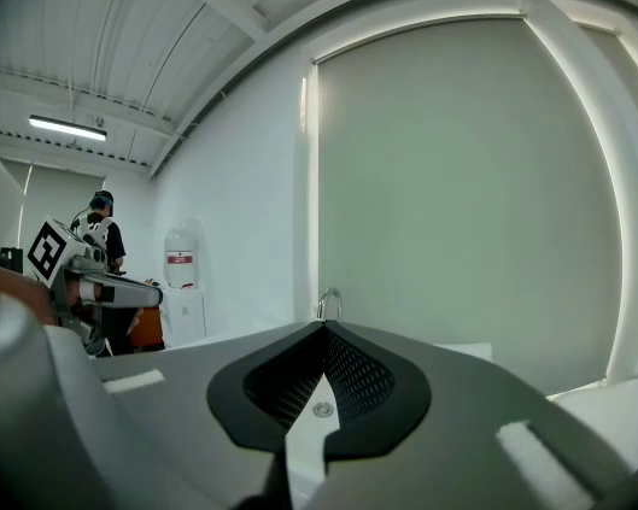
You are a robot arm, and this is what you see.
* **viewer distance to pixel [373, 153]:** 76 centimetres
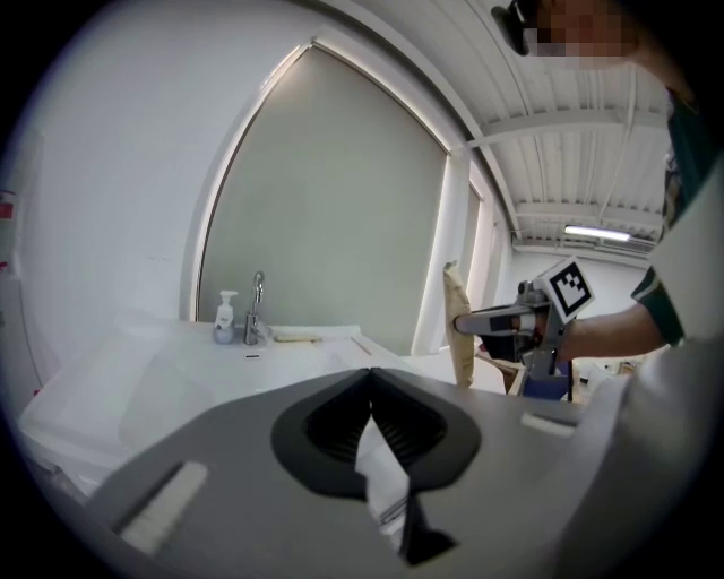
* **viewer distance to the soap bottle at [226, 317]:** 43 centimetres
